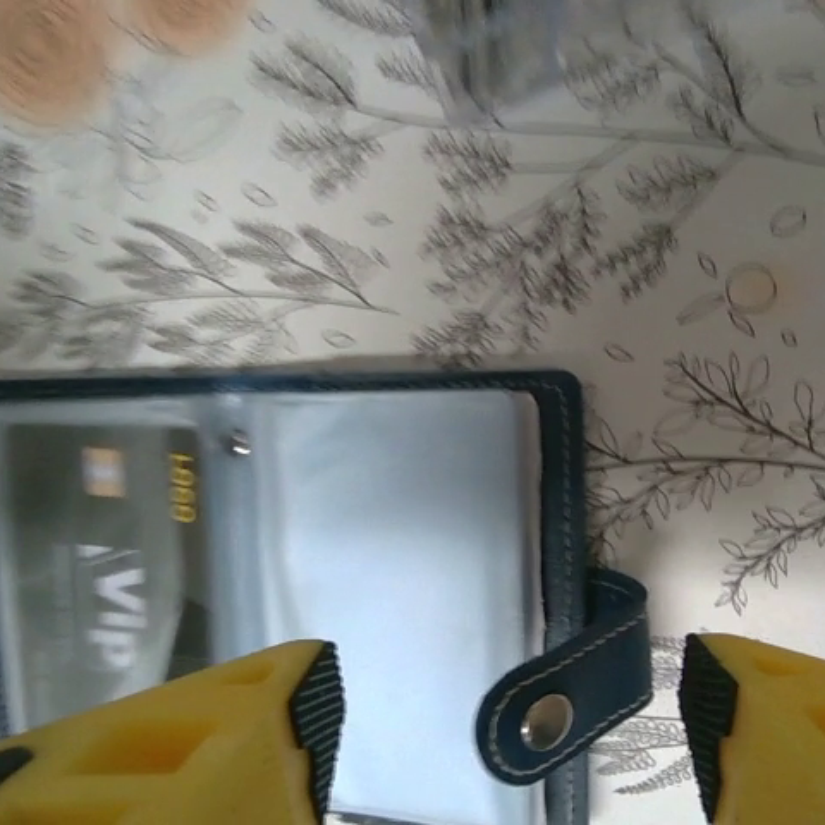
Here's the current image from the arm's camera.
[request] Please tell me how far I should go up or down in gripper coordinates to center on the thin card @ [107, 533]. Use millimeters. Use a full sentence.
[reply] For the arm to point straight at the thin card @ [107, 533], its up/down shift in the gripper's frame is 24 mm down.
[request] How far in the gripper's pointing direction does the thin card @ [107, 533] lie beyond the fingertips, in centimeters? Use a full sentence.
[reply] Only counting the approach direction, the thin card @ [107, 533] is forward of the fingertip plane by 6.6 cm.
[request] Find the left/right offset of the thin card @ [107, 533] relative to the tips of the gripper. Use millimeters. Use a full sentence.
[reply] For the fingers to line up with the thin card @ [107, 533], the hand should shift 97 mm to the left.
